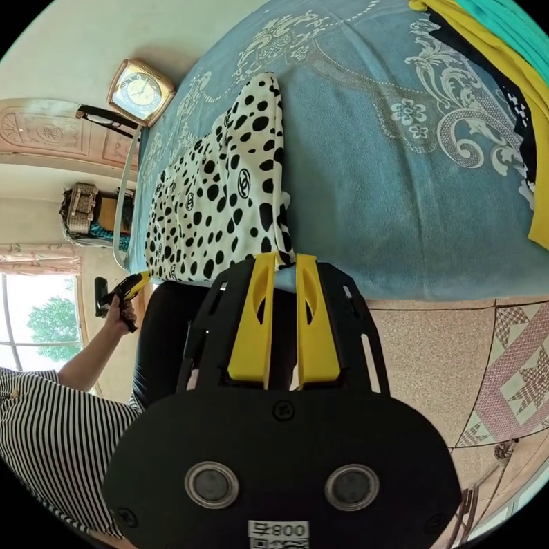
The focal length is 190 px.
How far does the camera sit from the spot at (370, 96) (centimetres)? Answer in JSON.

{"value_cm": 16.1}

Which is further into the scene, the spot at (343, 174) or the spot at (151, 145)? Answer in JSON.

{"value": "spot at (151, 145)"}

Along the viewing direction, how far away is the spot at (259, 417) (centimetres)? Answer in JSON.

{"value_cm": 4.6}

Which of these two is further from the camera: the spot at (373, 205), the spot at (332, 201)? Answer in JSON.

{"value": "spot at (332, 201)"}

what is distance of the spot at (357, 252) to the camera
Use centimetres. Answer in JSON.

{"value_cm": 18.8}

